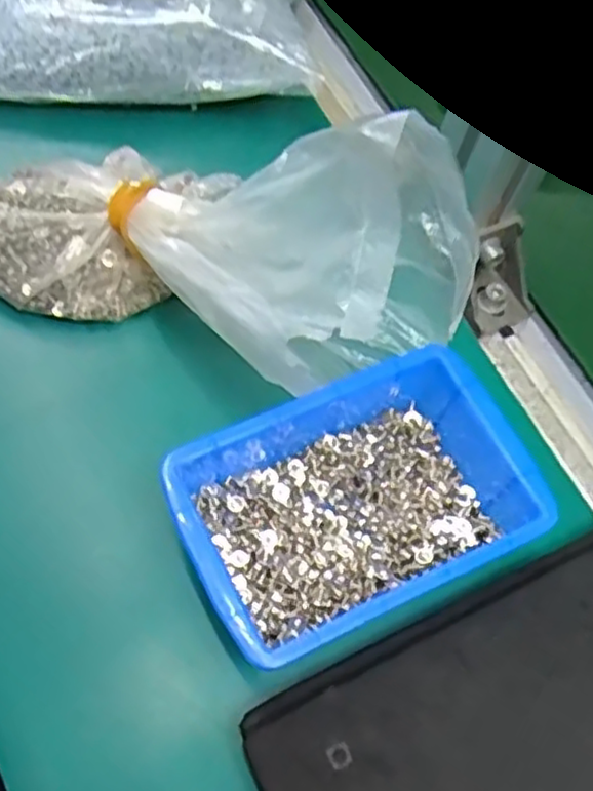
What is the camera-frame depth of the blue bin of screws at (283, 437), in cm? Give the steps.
Opposite edges: (198, 579), (510, 424)
True span parallel to the image plane ≈ 15.4 cm
Span in pixels = sqrt((510 - 198)^2 + (579 - 424)^2) = 348 px
Focal length ≈ 740 px
Distance from the camera = focal length * true span / span in pixels = 740 * 15.4 / 348 = 32.7 cm
